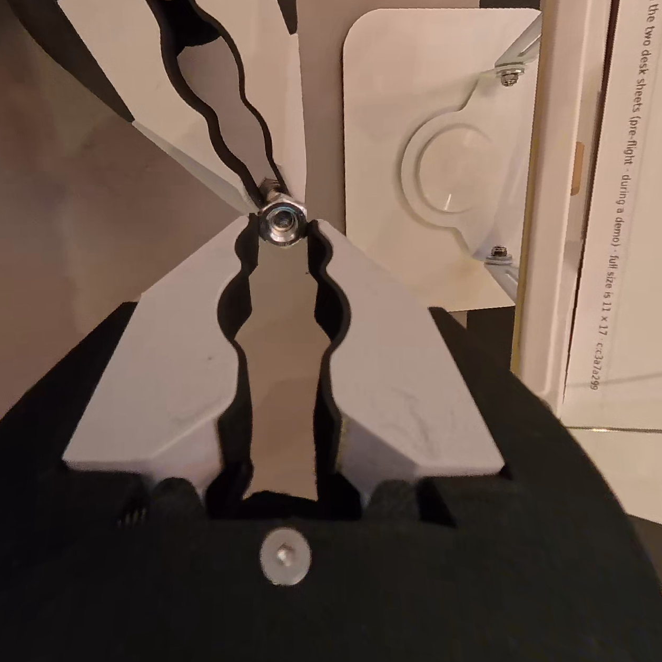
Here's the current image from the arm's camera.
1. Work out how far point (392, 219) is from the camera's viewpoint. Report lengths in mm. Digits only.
326
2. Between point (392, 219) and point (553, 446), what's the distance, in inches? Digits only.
10.8
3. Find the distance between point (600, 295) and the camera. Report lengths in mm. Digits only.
174
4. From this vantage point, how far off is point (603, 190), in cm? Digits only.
16.2
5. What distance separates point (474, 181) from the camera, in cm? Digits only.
32.4
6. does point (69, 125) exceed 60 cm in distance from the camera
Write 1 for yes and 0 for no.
0
